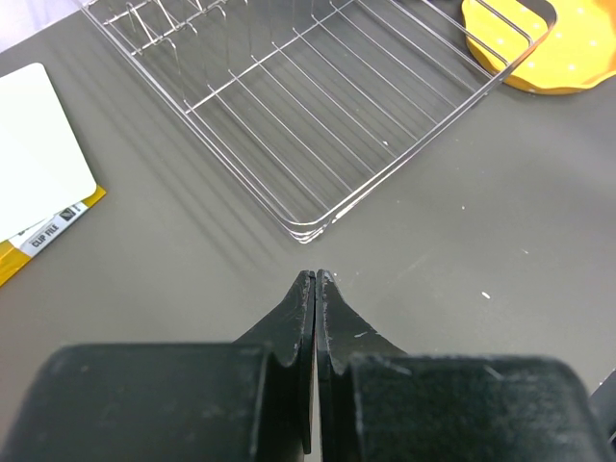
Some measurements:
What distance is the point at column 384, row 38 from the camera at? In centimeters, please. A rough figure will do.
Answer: 45 centimeters
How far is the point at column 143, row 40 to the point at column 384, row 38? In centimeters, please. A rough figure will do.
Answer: 30 centimeters
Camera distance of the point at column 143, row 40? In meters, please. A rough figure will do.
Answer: 0.46 meters
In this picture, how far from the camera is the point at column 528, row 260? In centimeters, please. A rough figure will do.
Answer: 36 centimeters
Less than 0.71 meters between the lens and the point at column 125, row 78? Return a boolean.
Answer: true
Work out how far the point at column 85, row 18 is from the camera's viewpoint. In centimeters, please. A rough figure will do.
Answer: 48 centimeters
